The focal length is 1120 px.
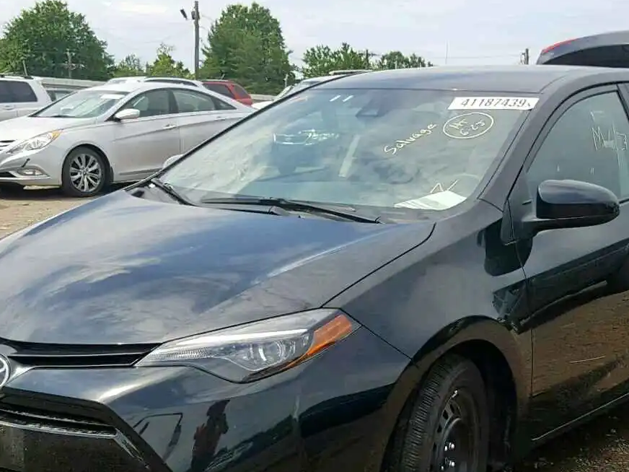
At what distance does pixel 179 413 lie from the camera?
2977 millimetres

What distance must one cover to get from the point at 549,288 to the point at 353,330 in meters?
1.00

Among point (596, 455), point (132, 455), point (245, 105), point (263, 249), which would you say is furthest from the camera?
point (245, 105)

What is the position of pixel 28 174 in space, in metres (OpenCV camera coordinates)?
(-3.69, -0.79, 14.74)

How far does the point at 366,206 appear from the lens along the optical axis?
393 cm

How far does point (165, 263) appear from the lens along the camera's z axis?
351 centimetres

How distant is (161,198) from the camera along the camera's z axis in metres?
4.40

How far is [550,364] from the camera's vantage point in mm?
3920

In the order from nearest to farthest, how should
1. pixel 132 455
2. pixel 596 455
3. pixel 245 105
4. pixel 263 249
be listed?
pixel 132 455, pixel 263 249, pixel 596 455, pixel 245 105

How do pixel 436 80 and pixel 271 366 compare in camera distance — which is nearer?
pixel 271 366

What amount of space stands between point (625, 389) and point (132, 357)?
2268 millimetres

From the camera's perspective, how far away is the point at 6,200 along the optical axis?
15.0 m

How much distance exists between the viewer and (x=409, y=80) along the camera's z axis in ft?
15.7

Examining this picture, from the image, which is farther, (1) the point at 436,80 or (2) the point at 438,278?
(1) the point at 436,80

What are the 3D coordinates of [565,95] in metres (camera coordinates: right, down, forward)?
(0.99, -0.56, 4.42)

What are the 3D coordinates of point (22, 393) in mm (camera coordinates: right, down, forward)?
(-798, 431, 3089)

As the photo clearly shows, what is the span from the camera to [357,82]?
196 inches

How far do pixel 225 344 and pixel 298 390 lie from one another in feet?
0.79

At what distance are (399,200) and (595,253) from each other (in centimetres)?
81

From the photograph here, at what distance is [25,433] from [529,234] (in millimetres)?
1819

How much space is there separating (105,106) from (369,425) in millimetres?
13060

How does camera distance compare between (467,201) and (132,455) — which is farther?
(467,201)

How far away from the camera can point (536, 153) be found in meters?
4.12
